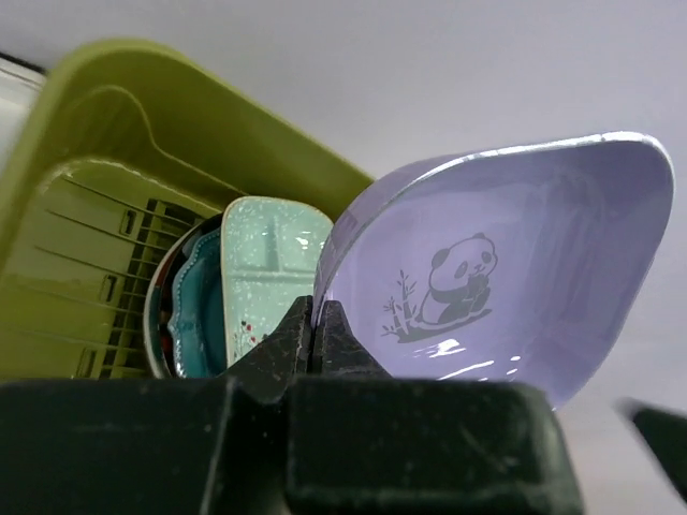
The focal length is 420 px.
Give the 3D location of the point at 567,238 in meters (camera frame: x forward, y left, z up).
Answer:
(0.189, -0.105, 0.010)

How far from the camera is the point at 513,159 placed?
0.152 meters

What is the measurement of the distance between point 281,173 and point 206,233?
0.299ft

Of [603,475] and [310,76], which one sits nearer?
[310,76]

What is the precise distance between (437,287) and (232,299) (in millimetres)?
201

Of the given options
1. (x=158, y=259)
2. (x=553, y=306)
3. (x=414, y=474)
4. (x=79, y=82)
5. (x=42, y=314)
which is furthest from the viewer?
(x=158, y=259)

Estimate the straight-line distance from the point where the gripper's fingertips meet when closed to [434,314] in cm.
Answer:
6.5

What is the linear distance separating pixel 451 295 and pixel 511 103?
1.169 feet

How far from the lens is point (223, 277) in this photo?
335 mm

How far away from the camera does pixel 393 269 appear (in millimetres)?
167

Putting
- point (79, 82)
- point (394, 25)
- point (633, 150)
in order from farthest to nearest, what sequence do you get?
1. point (394, 25)
2. point (79, 82)
3. point (633, 150)

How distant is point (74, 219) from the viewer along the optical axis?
0.345 metres

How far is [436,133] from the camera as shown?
0.505 m

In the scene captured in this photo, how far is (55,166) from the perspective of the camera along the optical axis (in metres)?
0.335

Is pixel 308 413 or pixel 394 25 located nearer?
pixel 308 413

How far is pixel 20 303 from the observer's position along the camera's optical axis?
30.9cm

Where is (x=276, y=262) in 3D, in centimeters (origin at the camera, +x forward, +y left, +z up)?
(37.6, 5.2, -0.1)

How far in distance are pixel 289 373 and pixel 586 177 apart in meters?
0.149

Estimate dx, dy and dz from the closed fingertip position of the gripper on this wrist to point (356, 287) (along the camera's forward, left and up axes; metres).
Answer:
(0.013, -0.014, 0.007)

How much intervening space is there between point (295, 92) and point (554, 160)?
32.4cm

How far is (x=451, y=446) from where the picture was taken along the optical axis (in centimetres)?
3.1

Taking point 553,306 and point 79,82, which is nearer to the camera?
point 553,306

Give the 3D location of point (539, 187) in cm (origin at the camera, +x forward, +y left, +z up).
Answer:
(16.8, -8.2, 3.0)

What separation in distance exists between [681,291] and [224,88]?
0.681 meters

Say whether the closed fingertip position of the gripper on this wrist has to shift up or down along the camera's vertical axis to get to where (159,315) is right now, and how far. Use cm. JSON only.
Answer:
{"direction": "down", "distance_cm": 2.6}

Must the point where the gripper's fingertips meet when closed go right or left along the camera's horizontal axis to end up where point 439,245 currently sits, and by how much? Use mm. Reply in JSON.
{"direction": "right", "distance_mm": 47}

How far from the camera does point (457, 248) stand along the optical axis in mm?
175
